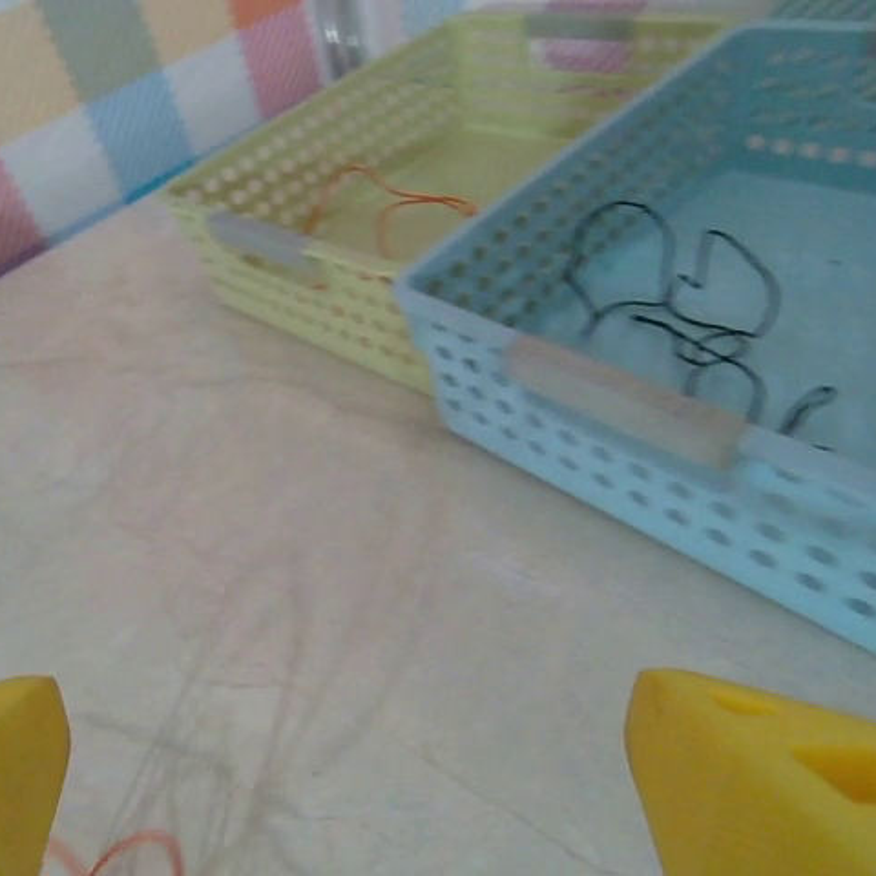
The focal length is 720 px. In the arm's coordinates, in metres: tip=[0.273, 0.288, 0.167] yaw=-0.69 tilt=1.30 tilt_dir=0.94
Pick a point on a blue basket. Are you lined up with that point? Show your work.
Blue basket: at (615, 393)
Where the gripper would land, going straight down: below the picture
Error right in the picture ≈ 0.072 m
Error up in the picture ≈ 0.126 m
Picture right, in the arm's axes = (cos(yaw), sin(yaw)) = (cos(-0.69), sin(-0.69)) = (0.771, -0.637)
Picture up, in the arm's axes = (-sin(yaw), cos(yaw)) = (0.637, 0.771)
Move = error right × picture right + error up × picture up = 0.072 × (0.771, -0.637) + 0.126 × (0.637, 0.771) = (0.136, 0.051) m
Goal = tip + move = (0.273, 0.288) + (0.136, 0.051) = (0.409, 0.339) m
Distance to move = √(0.136² + 0.051²) = 0.145 m
Lined up (within 0.02 m)? 0.145 ≥ 0.02, so no
